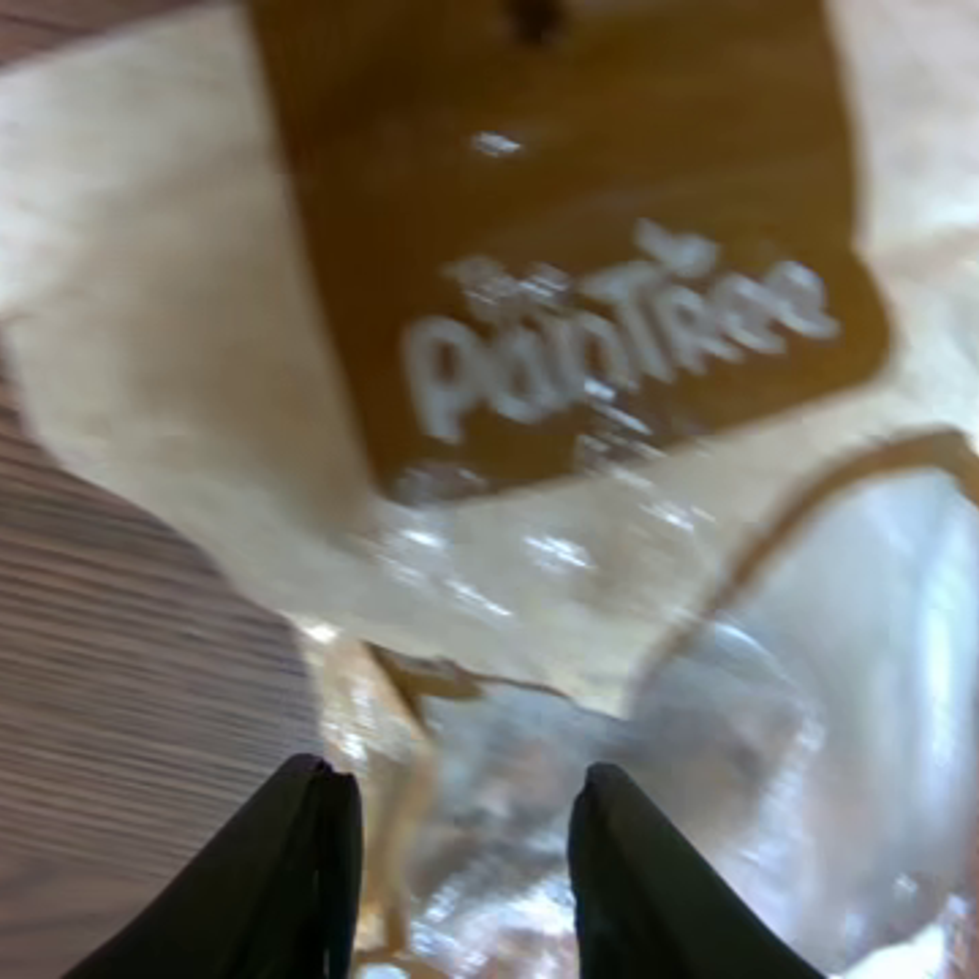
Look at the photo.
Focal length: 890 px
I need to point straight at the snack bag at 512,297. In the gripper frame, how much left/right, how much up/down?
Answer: 0.9 cm to the right, 4.0 cm up.
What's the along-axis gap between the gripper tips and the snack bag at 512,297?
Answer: 6.0 cm.
